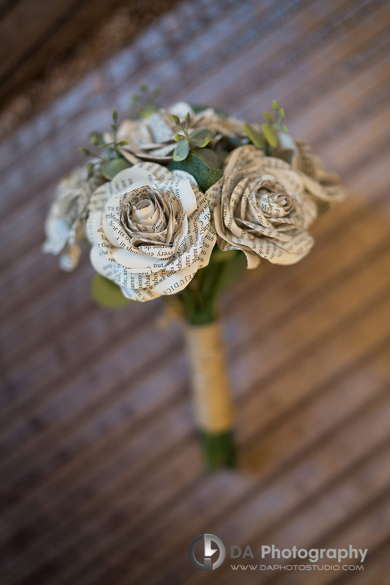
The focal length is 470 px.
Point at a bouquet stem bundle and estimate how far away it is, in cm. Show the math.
Pixel: (210, 358)
Endpoints: (212, 254), (214, 468)
Span in the image = √((214 − 212)² + (468 − 254)²) = 214 px
True span ≈ 17.0 cm
Distance from the camera = focal length × true span ÷ span in the image = 470 × 17.0 ÷ 214 = 37.3 cm
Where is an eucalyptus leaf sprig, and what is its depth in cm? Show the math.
Pixel: (109, 153)
Endpoints: (105, 177), (115, 108)
Span in the image = √((115 − 105)² + (177 − 108)²) = 70 px
True span ≈ 4.3 cm
Distance from the camera = focal length × true span ÷ span in the image = 470 × 4.3 ÷ 70 = 28.9 cm
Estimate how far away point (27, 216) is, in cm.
44.8
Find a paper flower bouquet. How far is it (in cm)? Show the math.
Pixel: (190, 223)
Endpoints: (190, 106), (207, 462)
Span in the image = √((207 − 190)² + (462 − 106)²) = 356 px
True span ≈ 21.3 cm
Distance from the camera = focal length × true span ÷ span in the image = 470 × 21.3 ÷ 356 = 28.1 cm
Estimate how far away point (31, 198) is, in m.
0.45
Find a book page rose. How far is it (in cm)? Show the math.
Pixel: (150, 231)
Endpoints: (147, 300), (150, 162)
Span in the image = √((150 − 147)² + (300 − 162)²) = 138 px
True span ≈ 7.7 cm
Distance from the camera = focal length × true span ÷ span in the image = 470 × 7.7 ÷ 138 = 26.2 cm
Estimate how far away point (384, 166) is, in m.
0.40
